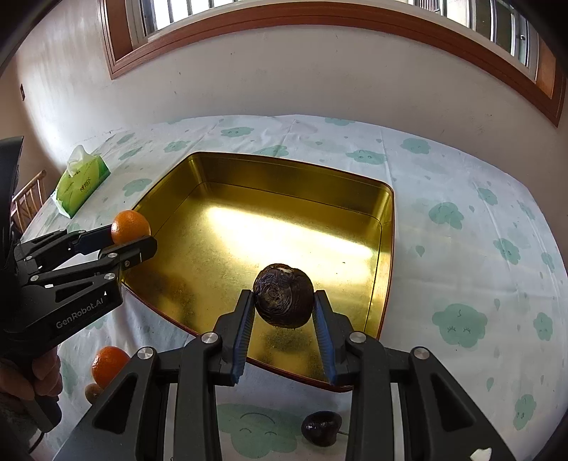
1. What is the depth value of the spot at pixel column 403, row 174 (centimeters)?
roughly 27.6 centimeters
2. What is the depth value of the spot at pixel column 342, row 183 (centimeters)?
roughly 20.0 centimeters
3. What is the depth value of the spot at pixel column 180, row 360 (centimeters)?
roughly 6.5 centimeters
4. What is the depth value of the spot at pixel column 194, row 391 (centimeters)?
roughly 4.8 centimeters
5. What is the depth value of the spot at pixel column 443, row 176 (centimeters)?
roughly 27.5 centimeters
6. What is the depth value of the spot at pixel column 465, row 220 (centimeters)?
roughly 21.8 centimeters
